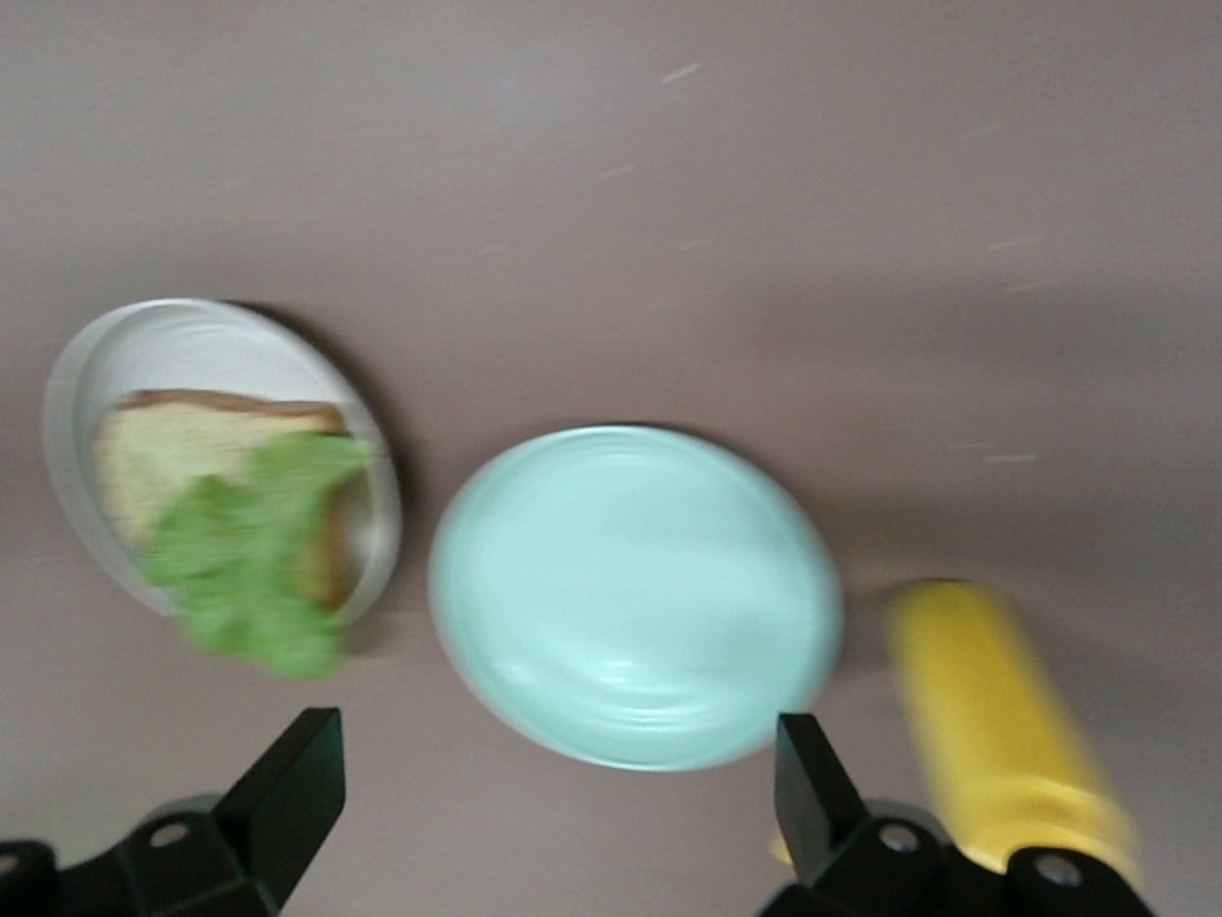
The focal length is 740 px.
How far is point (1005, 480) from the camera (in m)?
0.34
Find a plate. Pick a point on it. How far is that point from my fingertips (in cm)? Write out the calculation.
Where the fingertips would meet: pixel (567, 731), depth: about 16.4 cm
Plate: pixel (634, 593), depth: about 39.4 cm
Forward = object depth - fingertip depth = 39.4 - 16.4 = 23.0 cm
Right of the fingertips: about 2.1 cm
Down from the fingertips: about 1.0 cm
Total distance = sqrt(forward^2 + right^2 + down^2) = sqrt(23.0^2 + 2.1^2 + 1.0^2) = 23.1 cm
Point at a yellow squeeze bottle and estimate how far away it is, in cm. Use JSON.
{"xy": [1016, 782], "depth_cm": 24.1}
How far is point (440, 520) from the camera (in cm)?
40.6
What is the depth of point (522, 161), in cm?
33.3
